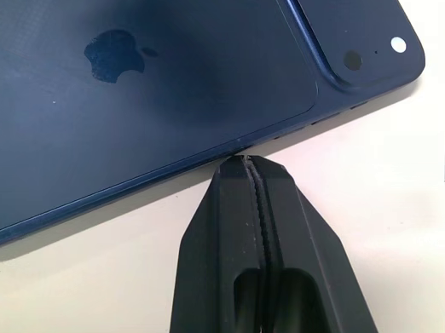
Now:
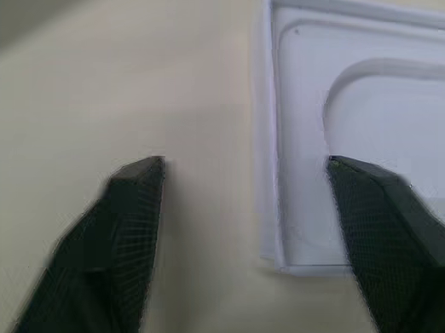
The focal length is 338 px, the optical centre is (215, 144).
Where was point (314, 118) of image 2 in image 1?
out of view
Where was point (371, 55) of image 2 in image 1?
out of view
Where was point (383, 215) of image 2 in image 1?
on the gripper
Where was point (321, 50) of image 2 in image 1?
out of view
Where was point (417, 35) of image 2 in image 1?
out of view
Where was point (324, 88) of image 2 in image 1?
out of view
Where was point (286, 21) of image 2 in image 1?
out of view
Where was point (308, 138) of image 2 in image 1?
out of view
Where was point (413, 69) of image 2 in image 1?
out of view
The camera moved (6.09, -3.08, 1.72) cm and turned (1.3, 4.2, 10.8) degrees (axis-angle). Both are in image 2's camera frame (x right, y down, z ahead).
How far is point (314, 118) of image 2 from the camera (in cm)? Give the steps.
Match in image 1: out of view, so can't triangulate
Estimated depth ≈ 10.8 cm
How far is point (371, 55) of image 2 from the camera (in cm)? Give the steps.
Match in image 1: out of view, so can't triangulate
Estimated depth ≈ 12.3 cm
